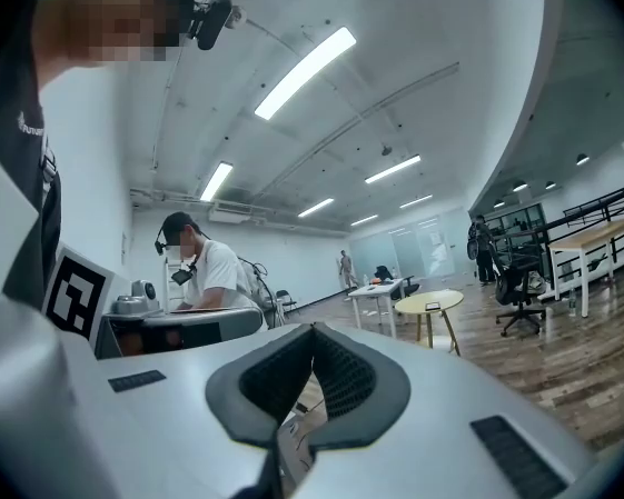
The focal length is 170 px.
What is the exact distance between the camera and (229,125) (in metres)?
1.956

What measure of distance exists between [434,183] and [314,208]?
508.3 centimetres

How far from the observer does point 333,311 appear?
14.906ft

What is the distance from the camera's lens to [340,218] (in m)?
7.848

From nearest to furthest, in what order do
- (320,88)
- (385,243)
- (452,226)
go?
1. (320,88)
2. (452,226)
3. (385,243)

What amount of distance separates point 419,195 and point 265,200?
19.466 ft

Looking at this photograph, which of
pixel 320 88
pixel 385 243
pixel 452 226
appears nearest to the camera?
pixel 320 88

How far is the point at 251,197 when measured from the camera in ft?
14.287

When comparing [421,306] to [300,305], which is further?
[300,305]

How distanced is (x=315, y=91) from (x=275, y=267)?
181.82 inches

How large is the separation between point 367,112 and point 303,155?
145.9 cm

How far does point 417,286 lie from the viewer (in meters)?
3.140

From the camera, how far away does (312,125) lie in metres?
2.383

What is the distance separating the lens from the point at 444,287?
3947 mm

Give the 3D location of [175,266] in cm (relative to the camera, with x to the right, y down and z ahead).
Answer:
(-315.8, 41.4, 329.1)

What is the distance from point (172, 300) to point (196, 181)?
262.6 centimetres

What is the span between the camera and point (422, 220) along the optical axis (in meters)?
5.969

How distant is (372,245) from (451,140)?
4.948m

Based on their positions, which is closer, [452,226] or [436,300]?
[436,300]

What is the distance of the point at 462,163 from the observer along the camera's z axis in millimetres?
3607

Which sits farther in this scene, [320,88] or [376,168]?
[376,168]

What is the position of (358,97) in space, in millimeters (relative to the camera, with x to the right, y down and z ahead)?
(702, -2299, 1947)

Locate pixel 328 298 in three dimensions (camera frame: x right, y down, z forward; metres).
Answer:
(0.657, 1.952, 6.565)
